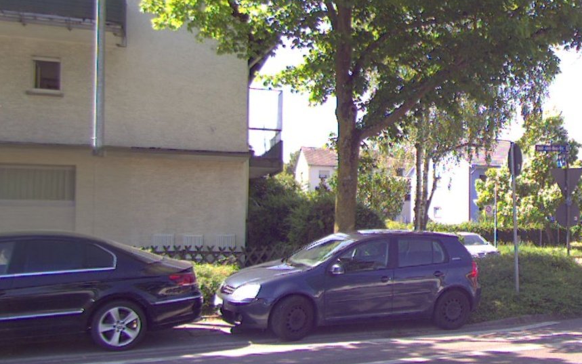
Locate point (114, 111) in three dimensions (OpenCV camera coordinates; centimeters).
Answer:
(-436, -172, 1868)

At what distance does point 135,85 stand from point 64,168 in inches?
105

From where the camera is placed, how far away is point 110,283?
29.1 ft

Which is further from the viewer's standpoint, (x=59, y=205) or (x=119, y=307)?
(x=59, y=205)

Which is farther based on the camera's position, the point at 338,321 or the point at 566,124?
the point at 566,124

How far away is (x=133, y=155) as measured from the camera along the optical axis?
18716 millimetres

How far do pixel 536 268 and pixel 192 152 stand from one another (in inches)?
369

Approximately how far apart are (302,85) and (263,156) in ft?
13.4

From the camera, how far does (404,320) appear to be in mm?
10513

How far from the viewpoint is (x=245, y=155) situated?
66.1ft

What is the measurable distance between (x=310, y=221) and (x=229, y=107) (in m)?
4.40

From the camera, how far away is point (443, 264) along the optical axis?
10143 millimetres

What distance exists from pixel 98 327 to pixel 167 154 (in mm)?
10208

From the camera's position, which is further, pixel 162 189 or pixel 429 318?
pixel 162 189

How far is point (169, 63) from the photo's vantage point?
62.3ft

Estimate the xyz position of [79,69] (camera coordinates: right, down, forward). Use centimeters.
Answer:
(-515, -270, 1857)

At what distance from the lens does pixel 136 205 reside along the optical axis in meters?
18.7

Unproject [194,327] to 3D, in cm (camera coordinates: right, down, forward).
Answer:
(-135, 204, 1015)

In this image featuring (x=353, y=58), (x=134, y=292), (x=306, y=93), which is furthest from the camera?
(x=306, y=93)

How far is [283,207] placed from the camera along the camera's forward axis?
19336 millimetres

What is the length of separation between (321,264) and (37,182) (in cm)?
1088

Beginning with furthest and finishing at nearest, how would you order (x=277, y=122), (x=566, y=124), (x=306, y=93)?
(x=566, y=124)
(x=277, y=122)
(x=306, y=93)

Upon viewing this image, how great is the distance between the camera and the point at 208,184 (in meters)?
19.0
